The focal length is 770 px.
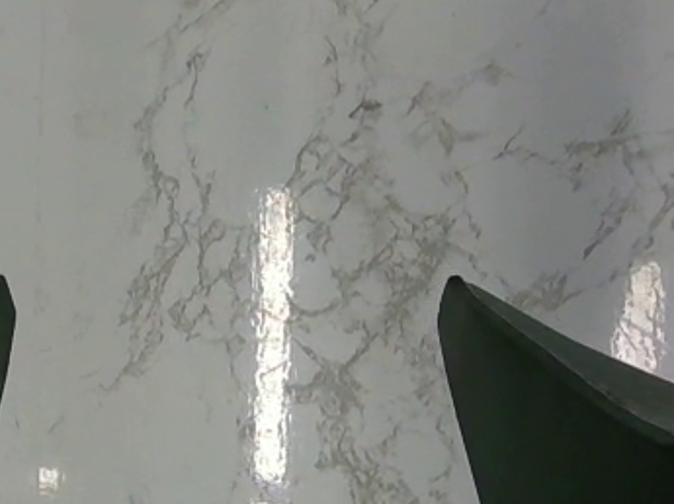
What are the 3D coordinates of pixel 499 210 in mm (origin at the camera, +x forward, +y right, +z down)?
(295, 60, -16)

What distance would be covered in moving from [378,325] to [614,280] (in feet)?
0.286

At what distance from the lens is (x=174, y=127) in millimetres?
330

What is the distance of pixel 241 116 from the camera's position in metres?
0.321

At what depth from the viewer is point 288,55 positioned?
31.4 centimetres

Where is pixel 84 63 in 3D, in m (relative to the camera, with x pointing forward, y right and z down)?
(0.341, -0.118, -0.088)

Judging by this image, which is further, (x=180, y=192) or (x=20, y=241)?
(x=20, y=241)

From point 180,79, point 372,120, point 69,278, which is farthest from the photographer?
point 69,278

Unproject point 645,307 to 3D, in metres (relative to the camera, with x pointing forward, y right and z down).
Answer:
(0.284, 0.106, 0.019)

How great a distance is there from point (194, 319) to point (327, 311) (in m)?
0.061

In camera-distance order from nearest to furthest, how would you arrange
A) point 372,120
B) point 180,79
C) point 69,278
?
point 372,120 → point 180,79 → point 69,278

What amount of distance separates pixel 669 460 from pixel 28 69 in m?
0.344

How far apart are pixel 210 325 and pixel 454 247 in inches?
4.30

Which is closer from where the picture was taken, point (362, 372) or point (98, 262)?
point (362, 372)

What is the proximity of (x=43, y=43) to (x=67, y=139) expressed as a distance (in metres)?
0.049

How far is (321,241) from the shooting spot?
1.034ft

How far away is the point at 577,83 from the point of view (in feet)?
0.934

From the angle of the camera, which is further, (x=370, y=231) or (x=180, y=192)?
(x=180, y=192)

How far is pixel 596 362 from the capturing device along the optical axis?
4.26 inches

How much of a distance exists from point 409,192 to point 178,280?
108 millimetres

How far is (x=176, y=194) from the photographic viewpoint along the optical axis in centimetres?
33.2

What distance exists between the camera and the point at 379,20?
0.303 metres

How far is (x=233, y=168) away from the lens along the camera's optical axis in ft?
1.062
